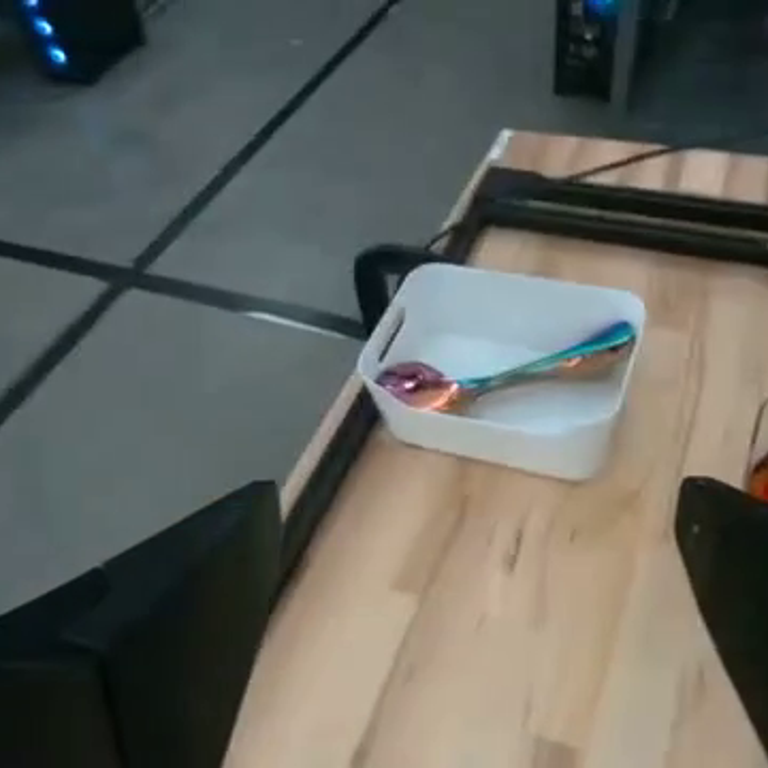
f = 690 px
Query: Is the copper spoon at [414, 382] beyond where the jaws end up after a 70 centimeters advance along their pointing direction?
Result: No.
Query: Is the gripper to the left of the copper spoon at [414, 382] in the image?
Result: No.
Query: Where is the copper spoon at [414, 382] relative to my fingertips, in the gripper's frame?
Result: 2.1 centimeters to the left, 12.7 centimeters down, 42.4 centimeters forward.
